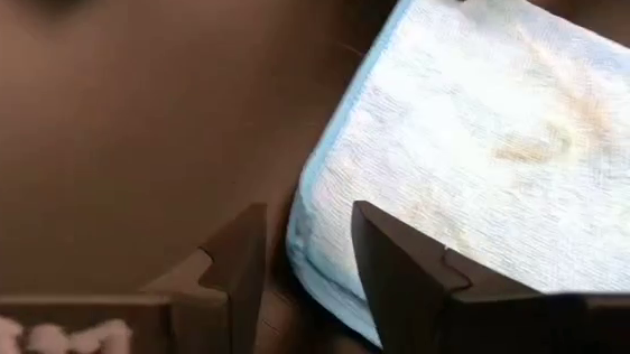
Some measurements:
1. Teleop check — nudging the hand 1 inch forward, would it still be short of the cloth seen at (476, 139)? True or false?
true
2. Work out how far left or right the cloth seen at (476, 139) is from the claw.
Maybe 7.6 centimeters right.
